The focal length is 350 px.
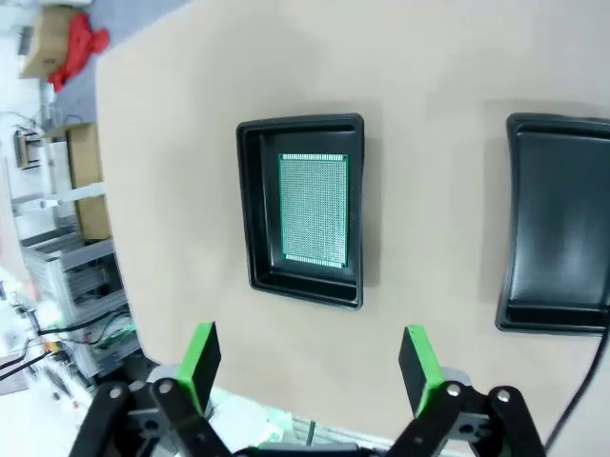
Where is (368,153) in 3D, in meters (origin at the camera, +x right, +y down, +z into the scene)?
(0.061, -0.080, 0.317)

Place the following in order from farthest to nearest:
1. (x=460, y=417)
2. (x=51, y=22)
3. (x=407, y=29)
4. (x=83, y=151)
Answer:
(x=51, y=22), (x=83, y=151), (x=407, y=29), (x=460, y=417)

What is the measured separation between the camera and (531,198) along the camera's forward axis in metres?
0.25

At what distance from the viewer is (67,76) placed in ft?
6.21

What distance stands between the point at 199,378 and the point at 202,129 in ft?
1.18

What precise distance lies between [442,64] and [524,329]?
0.827ft

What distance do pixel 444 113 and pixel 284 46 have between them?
181mm

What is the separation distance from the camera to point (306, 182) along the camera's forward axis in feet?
1.16

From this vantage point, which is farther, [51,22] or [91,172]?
[51,22]

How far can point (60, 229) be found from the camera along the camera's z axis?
178.1 centimetres

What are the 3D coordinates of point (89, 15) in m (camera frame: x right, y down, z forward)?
(-1.527, -1.568, 1.672)

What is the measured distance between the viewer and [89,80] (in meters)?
1.78

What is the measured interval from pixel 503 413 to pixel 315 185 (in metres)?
0.30

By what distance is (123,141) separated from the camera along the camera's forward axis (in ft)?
1.58

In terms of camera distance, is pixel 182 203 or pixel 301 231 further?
pixel 182 203

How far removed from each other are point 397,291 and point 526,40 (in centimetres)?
28.0

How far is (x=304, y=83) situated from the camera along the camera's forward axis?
1.067ft

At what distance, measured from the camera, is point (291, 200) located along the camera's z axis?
36.8cm

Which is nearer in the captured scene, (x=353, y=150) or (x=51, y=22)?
(x=353, y=150)

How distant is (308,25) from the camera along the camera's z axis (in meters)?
0.30

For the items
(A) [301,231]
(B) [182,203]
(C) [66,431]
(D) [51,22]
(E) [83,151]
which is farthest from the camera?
(C) [66,431]

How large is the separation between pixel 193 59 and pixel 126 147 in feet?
0.64

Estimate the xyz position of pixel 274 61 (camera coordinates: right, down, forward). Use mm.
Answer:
(-33, -190, 332)
